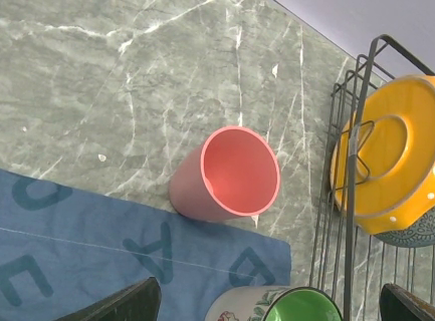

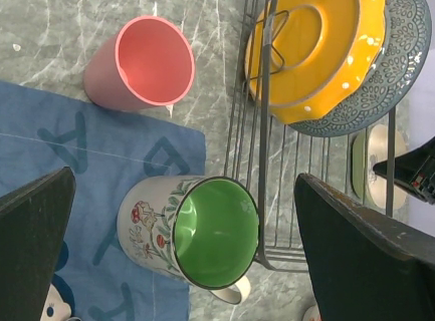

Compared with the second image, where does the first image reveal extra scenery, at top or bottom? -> top
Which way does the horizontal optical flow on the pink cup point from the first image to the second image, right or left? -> left
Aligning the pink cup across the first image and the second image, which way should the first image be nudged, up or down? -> up
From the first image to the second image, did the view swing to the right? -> yes
